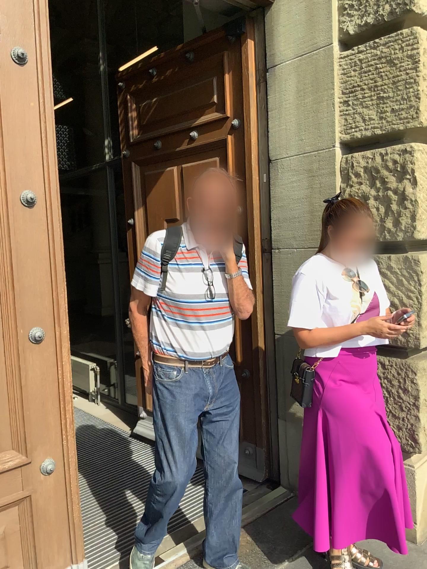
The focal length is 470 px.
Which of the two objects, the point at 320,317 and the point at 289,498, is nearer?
the point at 320,317

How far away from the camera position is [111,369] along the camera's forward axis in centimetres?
452

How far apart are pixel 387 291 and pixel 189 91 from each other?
1.86m

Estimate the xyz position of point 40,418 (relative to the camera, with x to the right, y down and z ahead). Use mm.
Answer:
(-670, 542, 1842)

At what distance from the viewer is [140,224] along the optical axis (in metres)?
3.54

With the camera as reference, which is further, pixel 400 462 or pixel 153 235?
pixel 400 462

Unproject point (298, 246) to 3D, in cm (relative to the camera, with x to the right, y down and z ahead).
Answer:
(48, -18, 264)

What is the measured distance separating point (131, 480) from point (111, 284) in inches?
76.9

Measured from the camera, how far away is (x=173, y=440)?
1.93m

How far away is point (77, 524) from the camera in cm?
196

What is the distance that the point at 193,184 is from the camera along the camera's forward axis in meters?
3.14

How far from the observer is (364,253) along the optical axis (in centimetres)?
231

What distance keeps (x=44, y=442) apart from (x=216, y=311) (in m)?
0.85

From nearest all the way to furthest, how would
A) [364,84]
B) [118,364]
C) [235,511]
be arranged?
[235,511]
[364,84]
[118,364]

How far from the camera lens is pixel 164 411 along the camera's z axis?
196 cm

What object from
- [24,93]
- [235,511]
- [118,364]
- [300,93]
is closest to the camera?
[24,93]

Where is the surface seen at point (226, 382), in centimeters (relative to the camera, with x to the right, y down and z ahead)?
(6, 47, 215)

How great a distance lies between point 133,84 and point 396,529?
10.4ft

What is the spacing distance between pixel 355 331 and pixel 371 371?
218mm

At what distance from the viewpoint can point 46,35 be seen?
5.87 feet

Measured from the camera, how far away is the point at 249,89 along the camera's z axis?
279cm

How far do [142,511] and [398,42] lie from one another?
2443 millimetres

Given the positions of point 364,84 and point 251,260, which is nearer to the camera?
point 364,84
